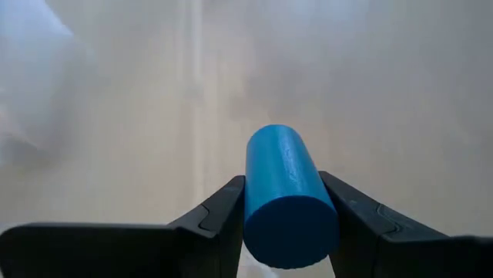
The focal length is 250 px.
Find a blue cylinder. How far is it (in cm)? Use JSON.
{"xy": [291, 225], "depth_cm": 7.4}
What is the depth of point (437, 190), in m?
0.23
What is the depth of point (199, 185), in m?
0.25
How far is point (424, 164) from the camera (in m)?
0.24
